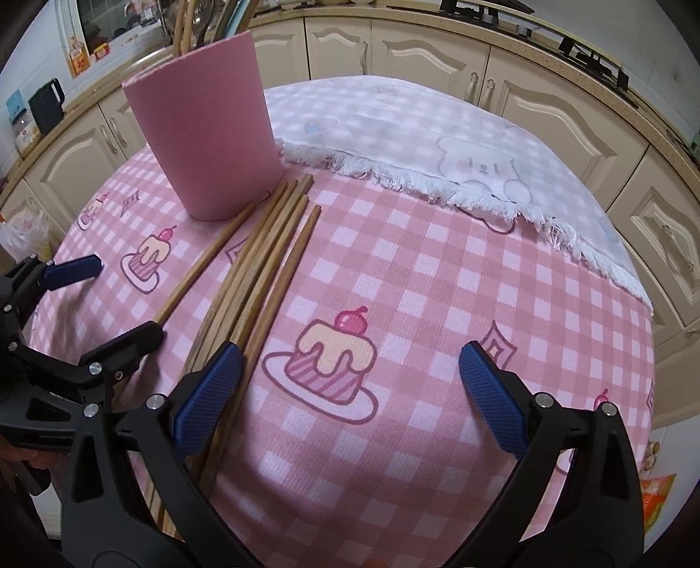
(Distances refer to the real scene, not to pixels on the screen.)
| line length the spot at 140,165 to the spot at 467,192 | 0.325 m |
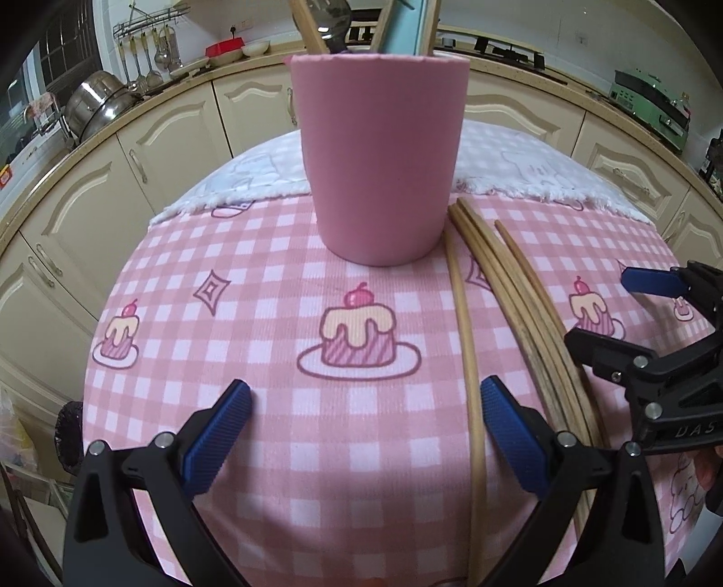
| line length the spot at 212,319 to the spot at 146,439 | 0.078 m |
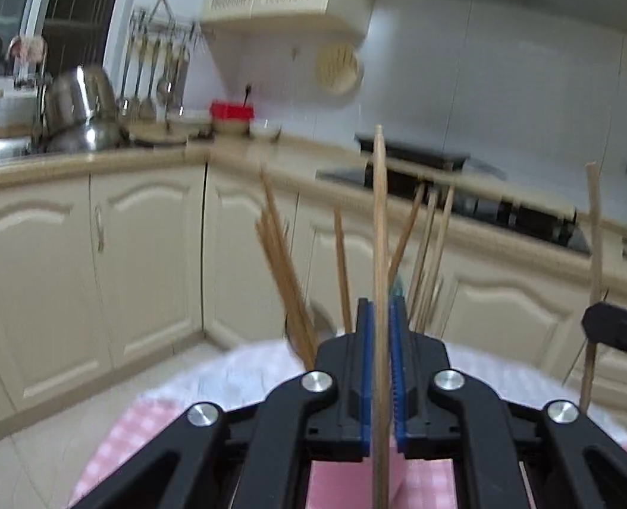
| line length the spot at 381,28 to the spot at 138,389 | 1.669 m |
